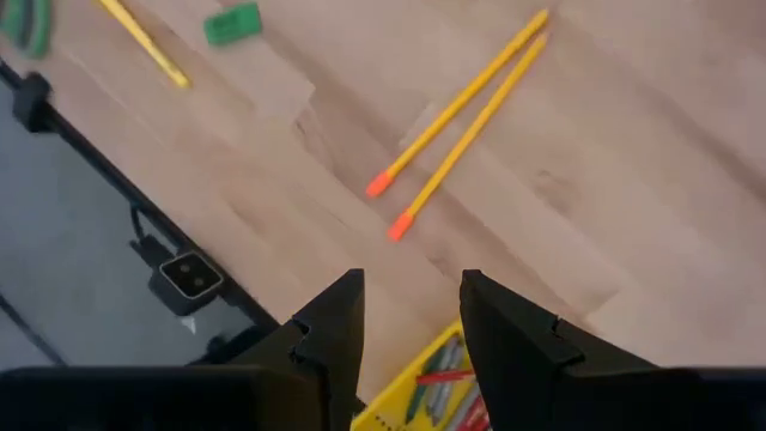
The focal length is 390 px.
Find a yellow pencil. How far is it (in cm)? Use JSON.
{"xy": [405, 219], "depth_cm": 30.1}
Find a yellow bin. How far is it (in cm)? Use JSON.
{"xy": [384, 406], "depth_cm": 30.3}
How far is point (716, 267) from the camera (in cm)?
25.2
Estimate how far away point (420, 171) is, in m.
0.296
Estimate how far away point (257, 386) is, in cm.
3.4
